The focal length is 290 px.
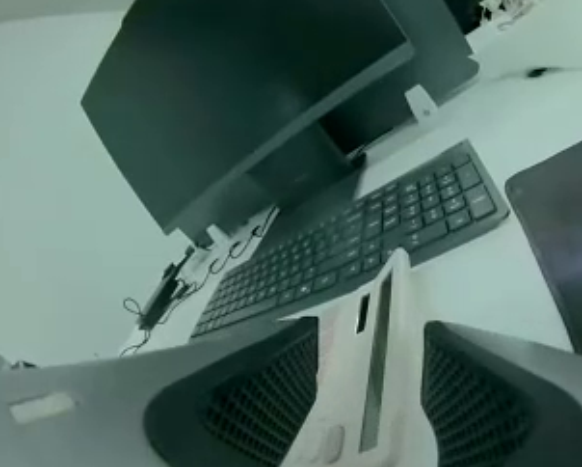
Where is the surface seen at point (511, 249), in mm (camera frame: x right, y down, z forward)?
(134, 15, 147)

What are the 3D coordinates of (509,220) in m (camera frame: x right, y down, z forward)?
(0.147, -0.004, 0.162)

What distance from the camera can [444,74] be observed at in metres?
0.372

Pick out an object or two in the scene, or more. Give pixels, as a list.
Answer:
- calculator (365, 377)

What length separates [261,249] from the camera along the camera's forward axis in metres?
0.490

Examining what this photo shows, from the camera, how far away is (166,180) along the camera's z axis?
1.638ft

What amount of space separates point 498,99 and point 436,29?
0.516ft

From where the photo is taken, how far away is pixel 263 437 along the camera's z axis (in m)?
0.096

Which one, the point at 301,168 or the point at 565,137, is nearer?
the point at 565,137

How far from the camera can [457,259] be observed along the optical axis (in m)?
0.179

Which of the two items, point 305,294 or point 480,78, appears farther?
point 480,78

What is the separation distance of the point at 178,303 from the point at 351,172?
454mm

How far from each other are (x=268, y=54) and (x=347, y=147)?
250 mm

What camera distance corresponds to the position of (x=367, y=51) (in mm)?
272

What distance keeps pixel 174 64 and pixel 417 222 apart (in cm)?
39.1

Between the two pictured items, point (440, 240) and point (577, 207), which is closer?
point (577, 207)

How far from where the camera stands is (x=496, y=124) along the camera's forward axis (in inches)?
9.84

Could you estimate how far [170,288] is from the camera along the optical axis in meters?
0.715
